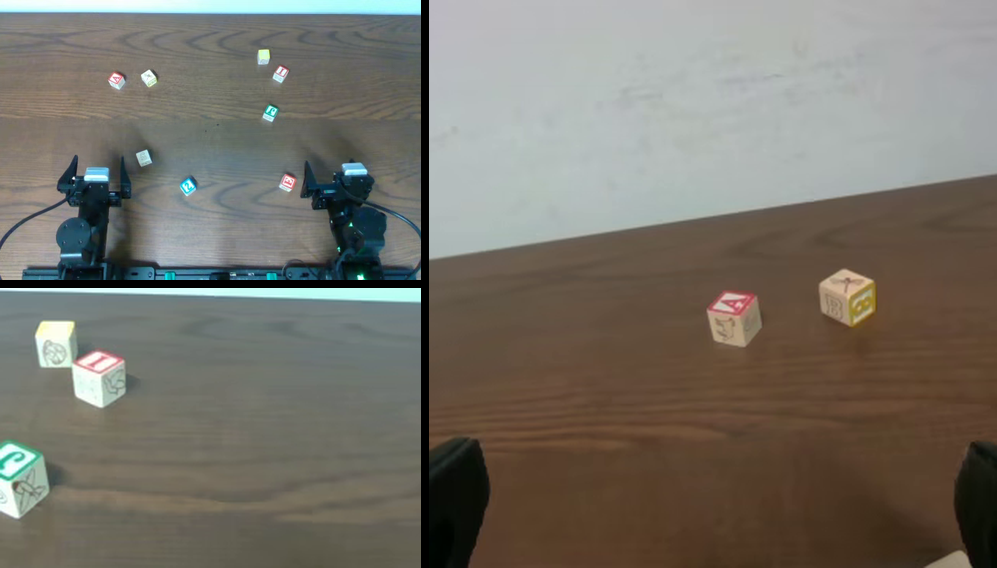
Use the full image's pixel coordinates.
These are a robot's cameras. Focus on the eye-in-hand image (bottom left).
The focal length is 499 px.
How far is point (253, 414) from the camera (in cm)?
38.0
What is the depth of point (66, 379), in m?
0.419
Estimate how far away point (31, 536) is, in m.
0.286
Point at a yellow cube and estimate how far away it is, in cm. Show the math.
Position in the image: (55, 343)
Opposite edges: (55, 321), (55, 366)
Apparent size = 366 − 321 = 45 px
True size ≈ 3.9 cm
Distance = focal length × true size / apparent size = 499 × 3.9 / 45 = 43.2 cm
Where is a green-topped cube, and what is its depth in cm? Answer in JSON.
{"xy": [11, 479], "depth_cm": 27.8}
